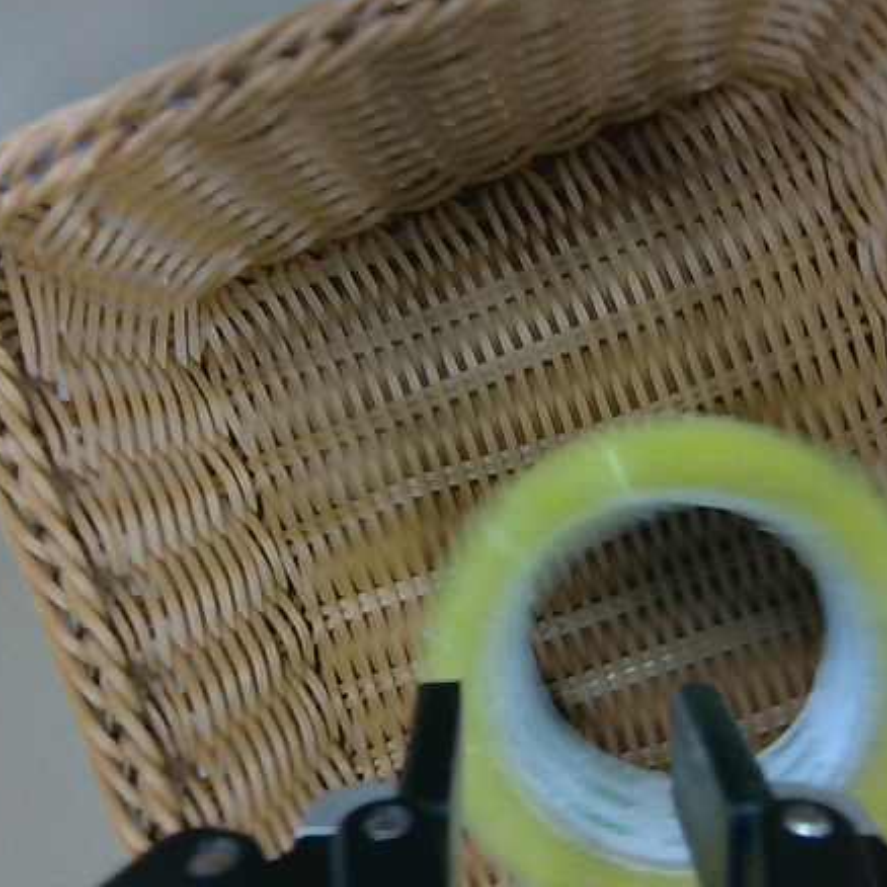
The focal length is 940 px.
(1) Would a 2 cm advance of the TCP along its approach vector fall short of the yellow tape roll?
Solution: yes
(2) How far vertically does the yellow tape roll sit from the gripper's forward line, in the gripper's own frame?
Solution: 3.6 cm down
